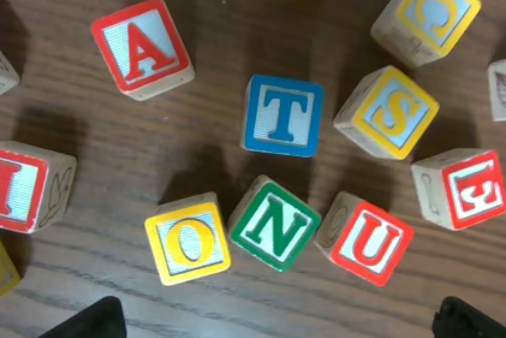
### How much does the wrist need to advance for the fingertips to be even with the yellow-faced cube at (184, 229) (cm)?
6.3

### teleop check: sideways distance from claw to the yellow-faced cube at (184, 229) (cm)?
left by 3.7

